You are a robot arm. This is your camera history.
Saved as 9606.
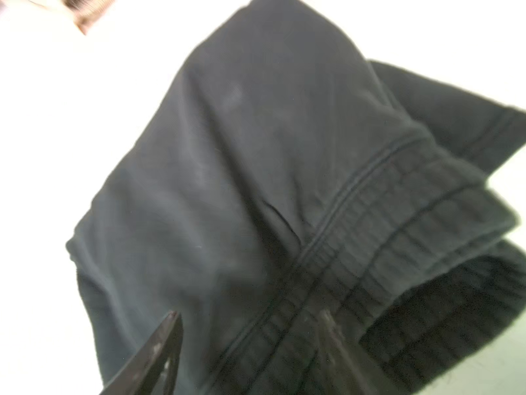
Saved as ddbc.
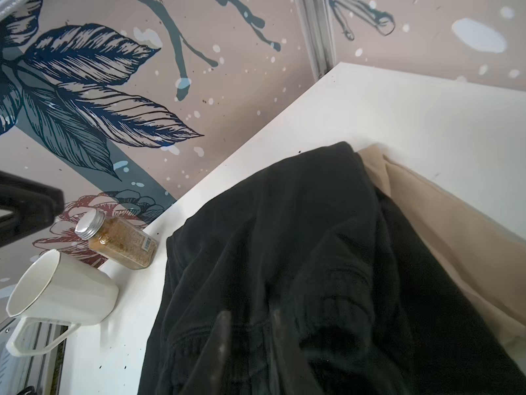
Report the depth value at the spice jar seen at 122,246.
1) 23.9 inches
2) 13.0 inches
2) 13.0 inches
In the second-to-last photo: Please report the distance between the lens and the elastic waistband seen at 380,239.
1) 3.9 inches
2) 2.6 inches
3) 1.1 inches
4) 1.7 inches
1) 3.9 inches
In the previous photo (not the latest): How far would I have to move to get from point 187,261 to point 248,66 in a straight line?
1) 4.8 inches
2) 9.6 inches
1) 4.8 inches
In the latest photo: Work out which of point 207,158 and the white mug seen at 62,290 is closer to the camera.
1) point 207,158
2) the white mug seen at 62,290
2) the white mug seen at 62,290
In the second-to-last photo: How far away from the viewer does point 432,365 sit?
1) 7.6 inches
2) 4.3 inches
2) 4.3 inches
